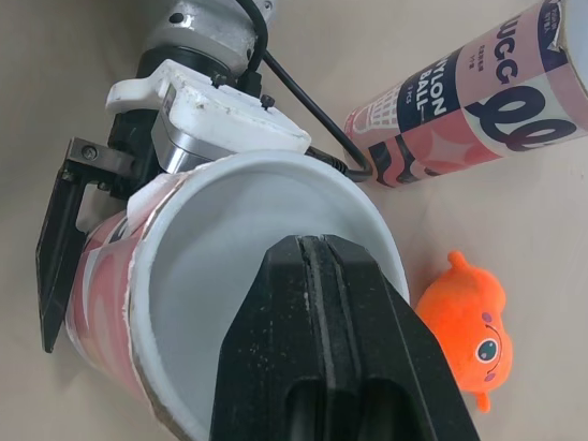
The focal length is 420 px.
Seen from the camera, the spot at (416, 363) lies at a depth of 0.062 m.
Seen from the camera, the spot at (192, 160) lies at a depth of 0.137 m.
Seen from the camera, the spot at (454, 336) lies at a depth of 0.283 m.
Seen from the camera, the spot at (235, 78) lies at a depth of 0.210 m.
